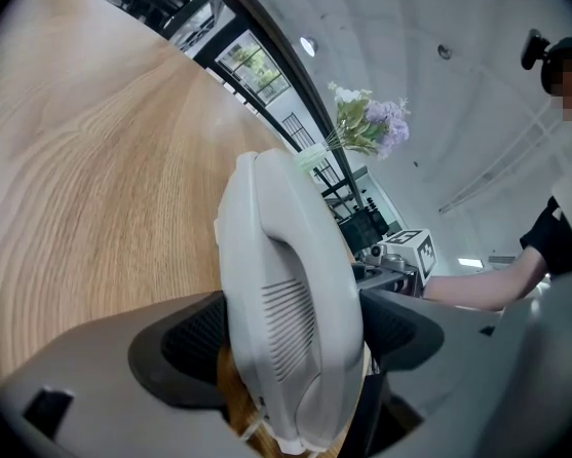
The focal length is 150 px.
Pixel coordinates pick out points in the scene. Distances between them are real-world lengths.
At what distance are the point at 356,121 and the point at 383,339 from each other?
0.37 metres

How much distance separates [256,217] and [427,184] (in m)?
6.12

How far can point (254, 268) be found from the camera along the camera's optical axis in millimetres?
82

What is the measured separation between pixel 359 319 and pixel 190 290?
0.10 metres

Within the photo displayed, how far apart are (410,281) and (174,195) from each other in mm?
277

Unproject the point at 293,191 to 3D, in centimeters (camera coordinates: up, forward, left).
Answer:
(2.1, 8.3, -0.4)

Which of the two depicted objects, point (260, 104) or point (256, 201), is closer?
point (256, 201)

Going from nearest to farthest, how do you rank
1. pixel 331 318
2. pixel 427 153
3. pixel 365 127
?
pixel 331 318, pixel 365 127, pixel 427 153

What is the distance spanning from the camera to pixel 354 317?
0.07m

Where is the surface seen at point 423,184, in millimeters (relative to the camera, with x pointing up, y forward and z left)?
(1434, 3947, -4571)

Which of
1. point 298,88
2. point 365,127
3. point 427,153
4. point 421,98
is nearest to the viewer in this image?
point 365,127

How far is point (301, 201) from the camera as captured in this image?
3.21 inches

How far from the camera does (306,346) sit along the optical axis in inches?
3.29

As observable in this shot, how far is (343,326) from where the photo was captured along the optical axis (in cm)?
6.7

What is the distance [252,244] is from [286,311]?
42mm

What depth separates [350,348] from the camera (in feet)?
0.21

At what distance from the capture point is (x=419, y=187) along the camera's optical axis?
410.3cm

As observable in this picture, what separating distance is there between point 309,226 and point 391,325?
0.214 ft

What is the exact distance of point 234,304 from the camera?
0.279 feet

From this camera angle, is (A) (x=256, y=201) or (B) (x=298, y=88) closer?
(A) (x=256, y=201)

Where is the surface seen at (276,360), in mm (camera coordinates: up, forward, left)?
(-73, 72, 6)

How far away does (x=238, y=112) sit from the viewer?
350 mm

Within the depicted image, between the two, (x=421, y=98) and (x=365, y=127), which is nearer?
(x=365, y=127)
